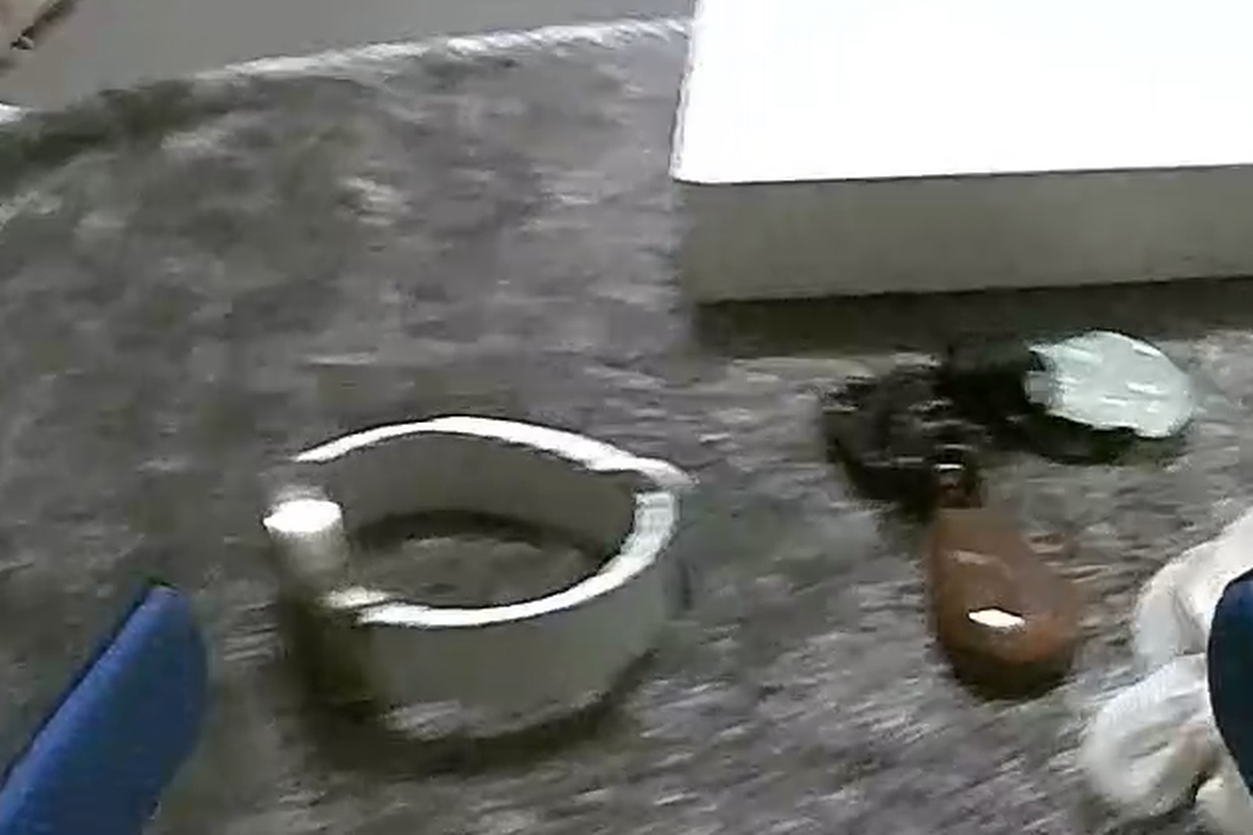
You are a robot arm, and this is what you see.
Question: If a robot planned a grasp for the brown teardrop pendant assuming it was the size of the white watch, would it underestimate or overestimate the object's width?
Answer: overestimate

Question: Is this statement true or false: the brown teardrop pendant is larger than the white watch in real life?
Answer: false

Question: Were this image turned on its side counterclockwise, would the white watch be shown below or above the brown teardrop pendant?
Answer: below

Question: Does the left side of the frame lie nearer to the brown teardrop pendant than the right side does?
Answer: no

